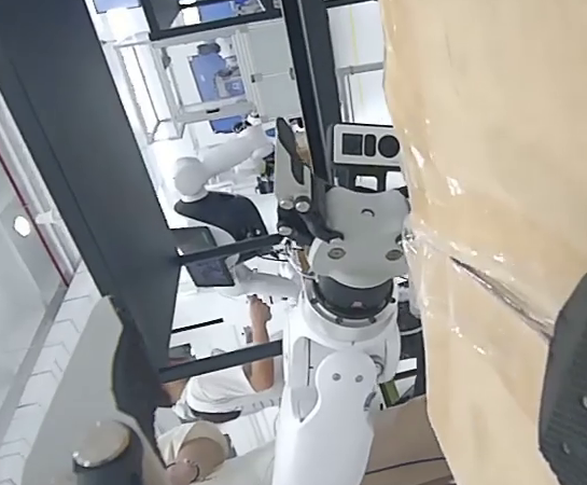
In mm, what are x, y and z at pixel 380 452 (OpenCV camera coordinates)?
(139, 351, 840)

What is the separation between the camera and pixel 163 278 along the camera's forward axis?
36.13 inches

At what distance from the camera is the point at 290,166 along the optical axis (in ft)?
1.00

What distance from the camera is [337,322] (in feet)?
1.27

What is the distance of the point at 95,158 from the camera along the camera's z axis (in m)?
0.76

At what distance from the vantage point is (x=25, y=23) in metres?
0.66

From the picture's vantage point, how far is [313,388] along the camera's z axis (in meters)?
0.44

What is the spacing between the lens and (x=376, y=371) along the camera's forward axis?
42.3cm

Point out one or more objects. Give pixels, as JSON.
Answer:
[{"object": "clear tape", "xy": [480, 288]}]

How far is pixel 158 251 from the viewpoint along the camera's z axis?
93.0cm
